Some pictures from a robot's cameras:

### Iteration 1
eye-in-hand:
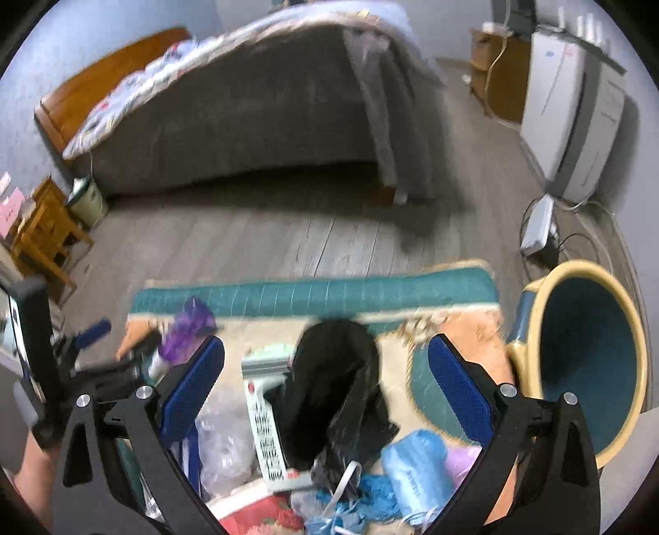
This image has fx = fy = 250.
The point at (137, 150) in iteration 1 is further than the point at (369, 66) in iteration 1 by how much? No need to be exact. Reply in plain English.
My estimate is 381 mm.


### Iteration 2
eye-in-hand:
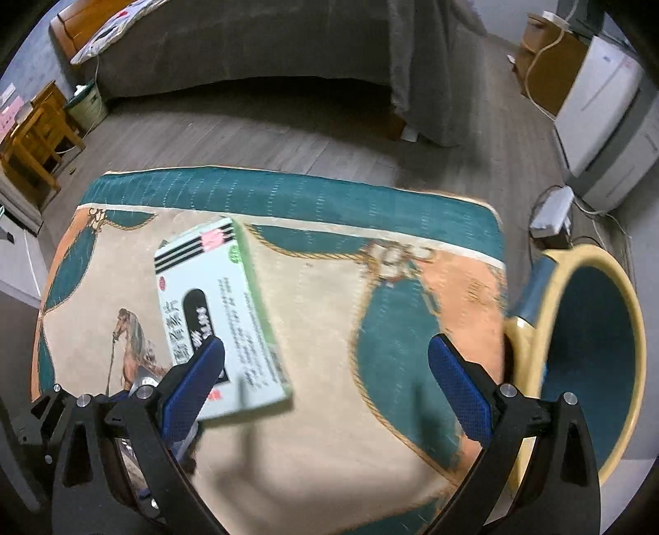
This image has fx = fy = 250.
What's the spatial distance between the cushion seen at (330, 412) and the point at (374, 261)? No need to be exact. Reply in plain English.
The distance is about 101 mm.

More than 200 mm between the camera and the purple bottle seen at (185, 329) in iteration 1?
yes


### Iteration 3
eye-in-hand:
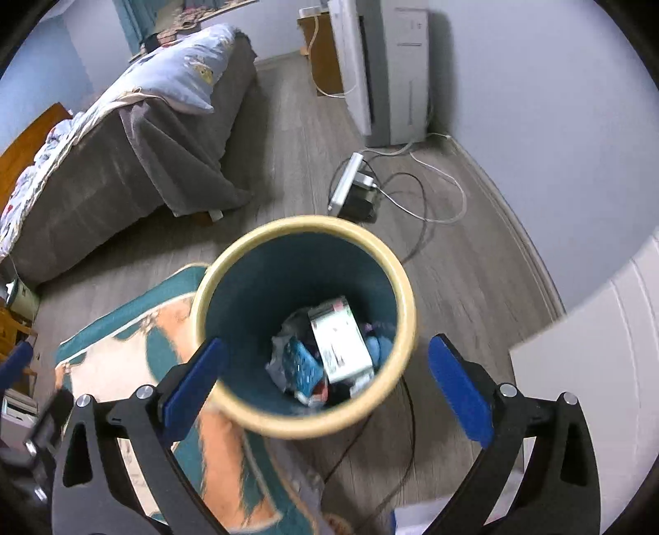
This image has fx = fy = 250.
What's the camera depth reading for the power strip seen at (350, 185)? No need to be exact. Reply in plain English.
Maybe 639 mm.

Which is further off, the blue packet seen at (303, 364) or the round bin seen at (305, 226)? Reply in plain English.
The blue packet is further away.

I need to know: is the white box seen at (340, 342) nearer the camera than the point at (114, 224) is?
yes

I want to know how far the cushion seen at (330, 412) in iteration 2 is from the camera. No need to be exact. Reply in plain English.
Somewhere near 138 mm.

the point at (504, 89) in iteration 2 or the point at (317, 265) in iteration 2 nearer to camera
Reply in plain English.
It looks like the point at (317, 265) in iteration 2 is nearer.

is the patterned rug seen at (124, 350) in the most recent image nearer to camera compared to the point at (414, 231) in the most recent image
yes

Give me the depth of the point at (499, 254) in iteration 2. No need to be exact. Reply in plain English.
Looks like 168 mm.

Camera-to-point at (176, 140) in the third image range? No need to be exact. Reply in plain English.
Roughly 514 mm.

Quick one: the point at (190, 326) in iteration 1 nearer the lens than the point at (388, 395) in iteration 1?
no

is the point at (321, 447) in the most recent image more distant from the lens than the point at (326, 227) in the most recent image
yes

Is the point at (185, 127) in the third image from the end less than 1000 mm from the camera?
yes

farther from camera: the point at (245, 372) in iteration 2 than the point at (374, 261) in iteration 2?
no

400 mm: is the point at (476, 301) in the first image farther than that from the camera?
no

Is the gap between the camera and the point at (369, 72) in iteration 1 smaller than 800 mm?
yes

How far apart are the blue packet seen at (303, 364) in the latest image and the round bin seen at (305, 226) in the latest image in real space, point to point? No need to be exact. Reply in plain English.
216 mm

